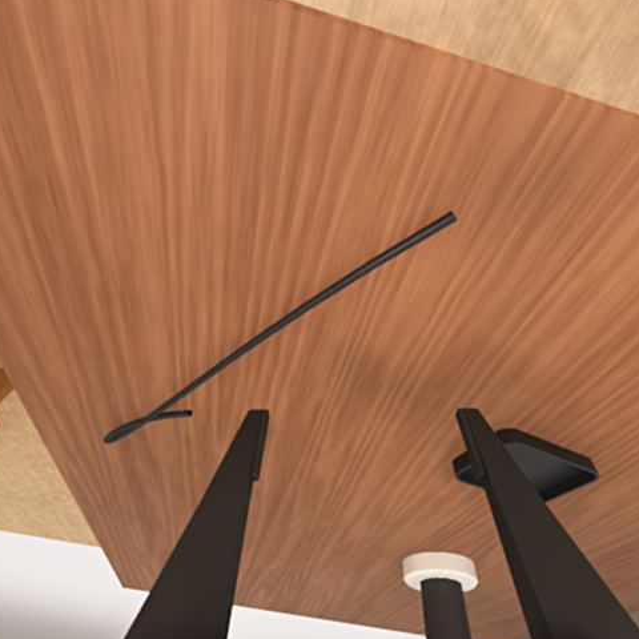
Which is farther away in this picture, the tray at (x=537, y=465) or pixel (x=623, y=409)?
tray at (x=537, y=465)
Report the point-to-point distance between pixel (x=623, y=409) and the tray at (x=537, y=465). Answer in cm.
8.0
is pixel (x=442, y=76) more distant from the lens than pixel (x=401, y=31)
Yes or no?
No.
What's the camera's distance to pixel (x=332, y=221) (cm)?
15.8
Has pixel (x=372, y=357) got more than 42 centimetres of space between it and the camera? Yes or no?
No.
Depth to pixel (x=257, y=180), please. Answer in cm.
14.9
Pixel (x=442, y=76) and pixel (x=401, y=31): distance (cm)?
89.9
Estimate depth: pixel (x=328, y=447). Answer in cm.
29.0
